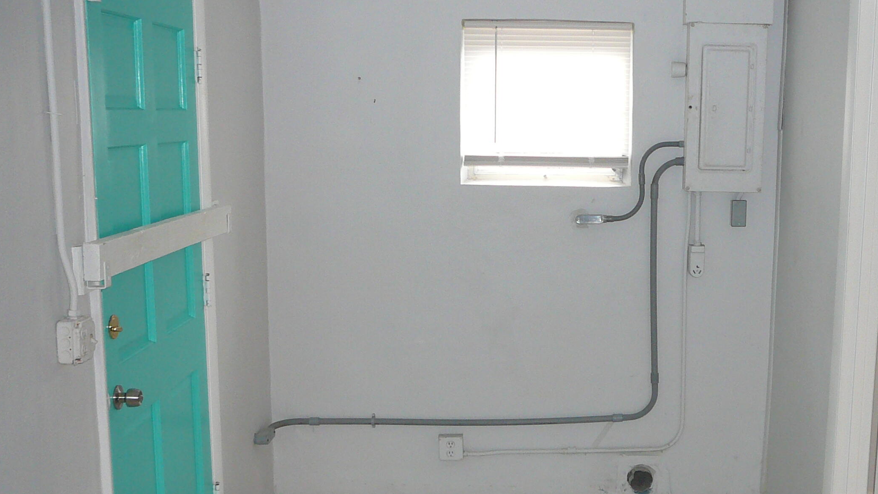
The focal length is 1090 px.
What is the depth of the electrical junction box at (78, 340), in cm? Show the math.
Opposite edges: (75, 316), (75, 364)
Real size ≈ 11.6 cm
Size in pixels = 364 - 316 = 48 px
Depth = focal length × real size / size in pixels = 1090 × 11.6 / 48 = 263.4 cm
